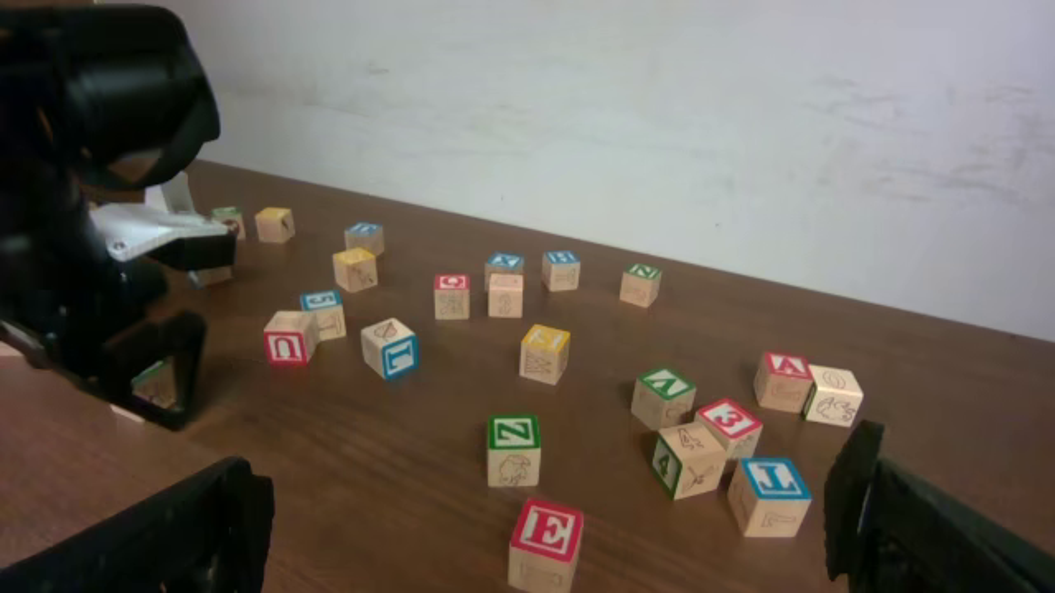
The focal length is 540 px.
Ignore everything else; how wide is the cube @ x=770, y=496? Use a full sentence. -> Side to side, the width of the cube @ x=770, y=496 is about 1.7 in.
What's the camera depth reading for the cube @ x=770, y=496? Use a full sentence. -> The cube @ x=770, y=496 has a depth from the camera of 11.2 in.
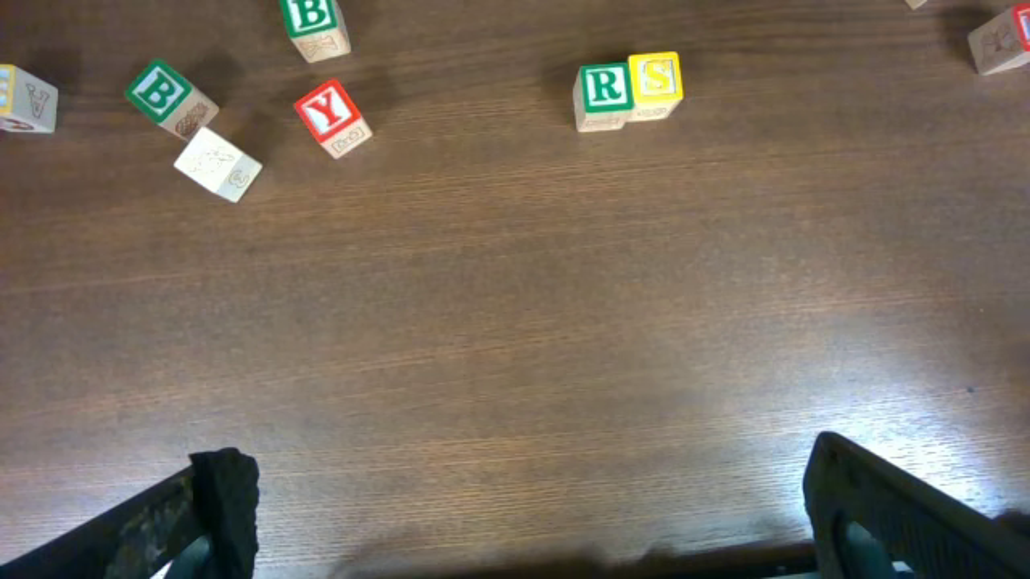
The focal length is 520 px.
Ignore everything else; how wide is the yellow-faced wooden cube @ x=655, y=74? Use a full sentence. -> Side to side, the width of the yellow-faced wooden cube @ x=655, y=74 is about 1.2 in.
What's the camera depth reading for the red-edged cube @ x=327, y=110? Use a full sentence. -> The red-edged cube @ x=327, y=110 has a depth from the camera of 12.1 in.
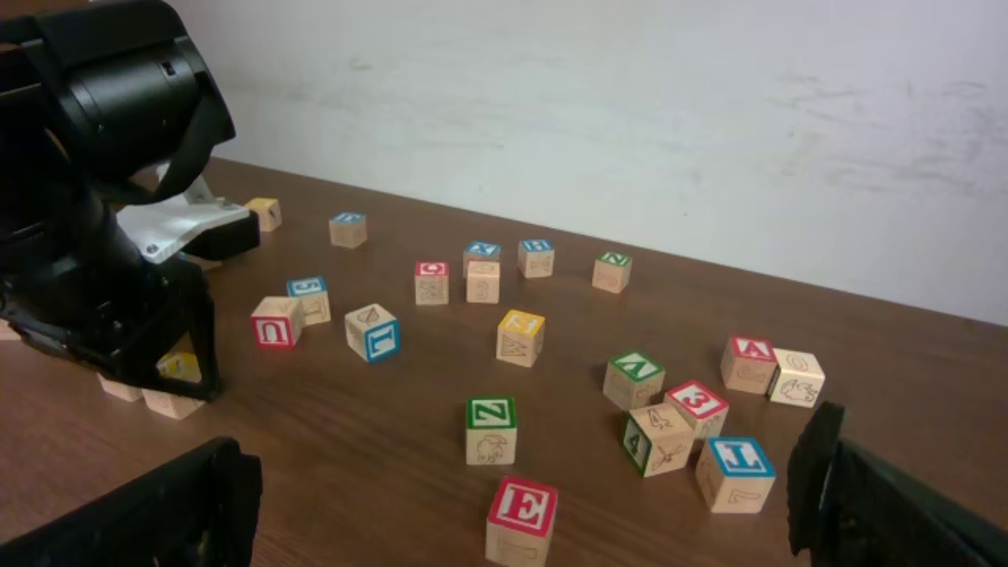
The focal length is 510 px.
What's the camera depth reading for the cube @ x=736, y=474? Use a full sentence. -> The cube @ x=736, y=474 has a depth from the camera of 11.1 in.
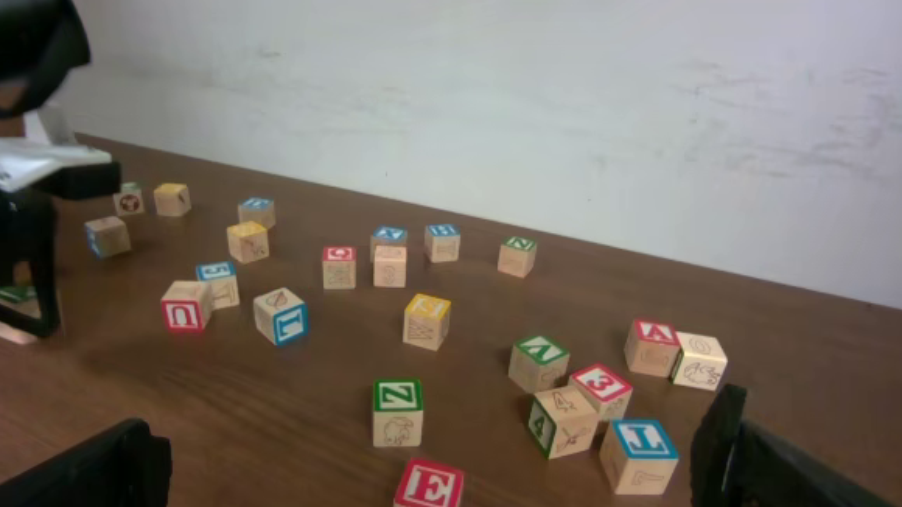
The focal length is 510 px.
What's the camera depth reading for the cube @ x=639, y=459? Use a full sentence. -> The cube @ x=639, y=459 has a depth from the camera of 11.1 in.
